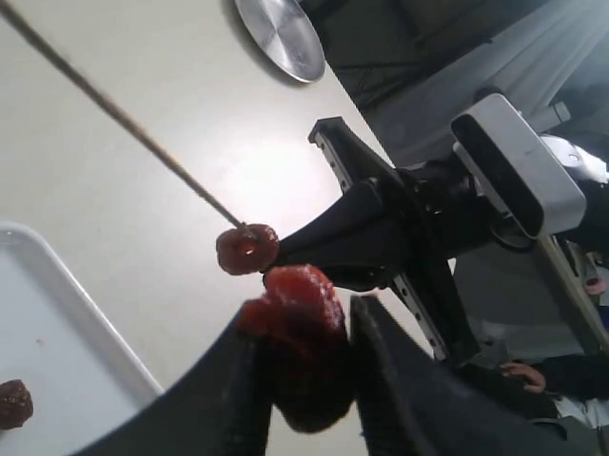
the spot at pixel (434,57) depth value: 2.31 metres.
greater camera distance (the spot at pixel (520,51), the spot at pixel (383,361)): The spot at pixel (520,51).
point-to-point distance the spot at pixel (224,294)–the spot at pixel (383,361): 0.40 metres.
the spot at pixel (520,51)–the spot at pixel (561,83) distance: 0.21 metres.
